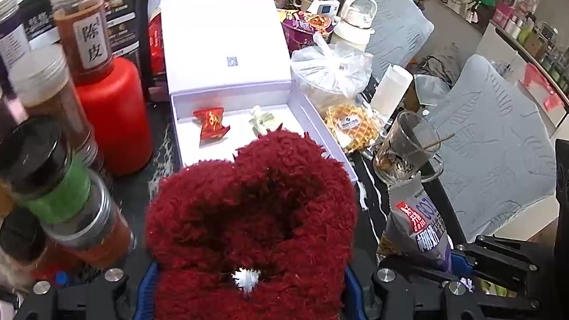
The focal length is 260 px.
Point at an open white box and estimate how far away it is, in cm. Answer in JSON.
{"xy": [232, 71], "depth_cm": 43.1}
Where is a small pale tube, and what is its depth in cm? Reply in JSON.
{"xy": [262, 119], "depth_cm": 43.3}
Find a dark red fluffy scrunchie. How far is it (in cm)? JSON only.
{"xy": [253, 249], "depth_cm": 8.4}
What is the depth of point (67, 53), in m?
0.224
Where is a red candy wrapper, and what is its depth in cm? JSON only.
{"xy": [211, 121], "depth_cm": 40.9}
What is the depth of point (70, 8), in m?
0.189
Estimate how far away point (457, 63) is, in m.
1.464
